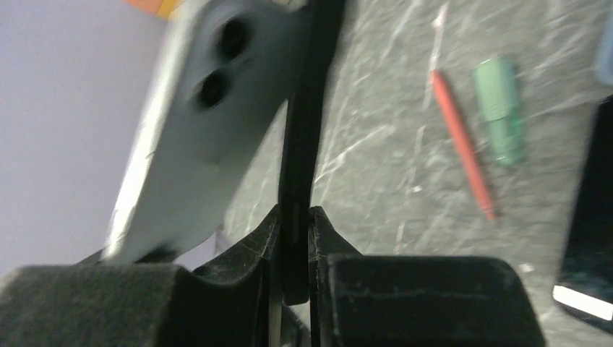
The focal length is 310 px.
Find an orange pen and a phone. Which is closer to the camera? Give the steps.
Orange pen: at (443, 95), depth ≈ 28.1 cm
Phone: at (584, 285), depth ≈ 20.2 cm
Compare the depths: 20.2 < 28.1
Closer to the camera: phone
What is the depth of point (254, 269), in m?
0.07
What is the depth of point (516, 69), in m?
0.24
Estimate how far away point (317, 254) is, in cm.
8.6
